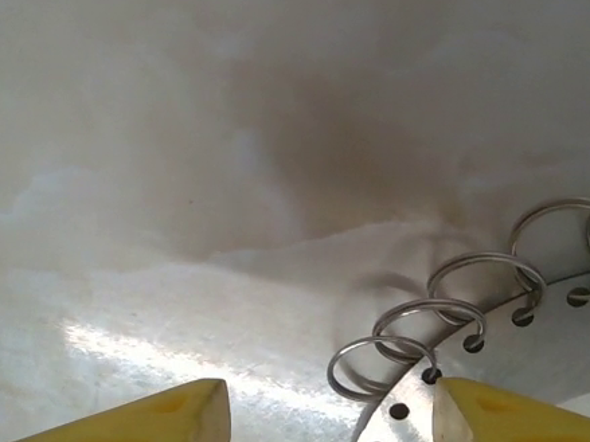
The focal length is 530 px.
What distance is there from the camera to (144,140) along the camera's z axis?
0.357 ft

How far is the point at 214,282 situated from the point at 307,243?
0.022 meters

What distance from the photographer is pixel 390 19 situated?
95 millimetres

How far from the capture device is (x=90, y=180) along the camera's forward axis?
0.371ft

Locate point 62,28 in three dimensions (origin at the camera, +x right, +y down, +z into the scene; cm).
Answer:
(-4.5, -3.8, 10.4)

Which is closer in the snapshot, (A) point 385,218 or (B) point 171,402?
(B) point 171,402

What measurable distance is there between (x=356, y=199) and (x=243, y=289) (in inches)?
1.25

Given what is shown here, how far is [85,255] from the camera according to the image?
0.390 ft

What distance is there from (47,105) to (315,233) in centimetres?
6.0

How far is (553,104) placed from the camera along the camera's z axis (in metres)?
0.096

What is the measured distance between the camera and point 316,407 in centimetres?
12.3

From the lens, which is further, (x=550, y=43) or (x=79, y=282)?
(x=79, y=282)

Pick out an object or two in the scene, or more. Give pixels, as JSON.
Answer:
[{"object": "keyring", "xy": [360, 395]}]

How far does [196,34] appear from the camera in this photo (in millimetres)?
101

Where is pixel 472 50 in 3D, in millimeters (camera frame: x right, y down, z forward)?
(33, -32, 95)

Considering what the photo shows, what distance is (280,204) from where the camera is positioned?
0.358 feet

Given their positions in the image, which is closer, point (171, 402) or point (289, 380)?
point (171, 402)

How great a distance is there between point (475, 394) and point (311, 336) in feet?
0.143
